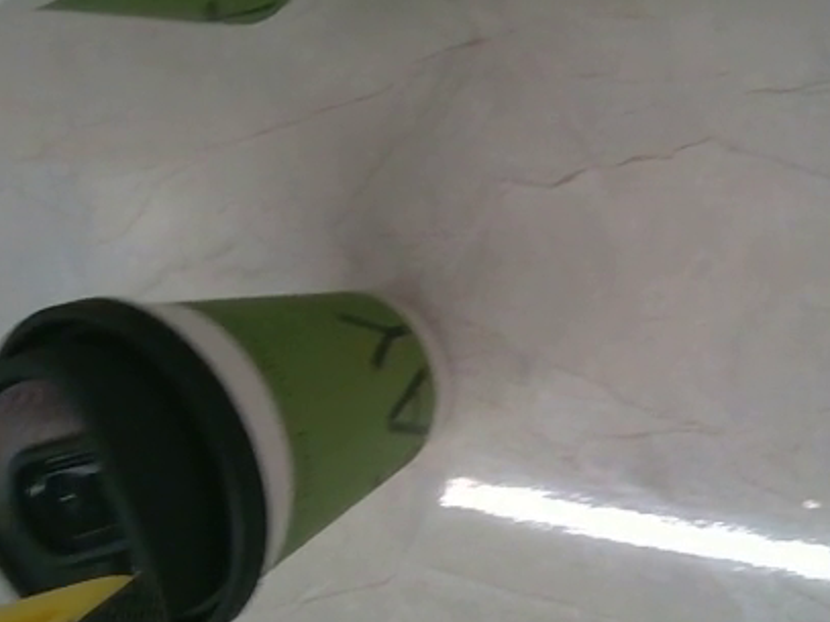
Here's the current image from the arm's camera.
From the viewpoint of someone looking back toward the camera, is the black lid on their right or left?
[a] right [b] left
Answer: a
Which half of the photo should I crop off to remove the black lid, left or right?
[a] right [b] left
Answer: b
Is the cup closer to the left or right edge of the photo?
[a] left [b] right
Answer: a
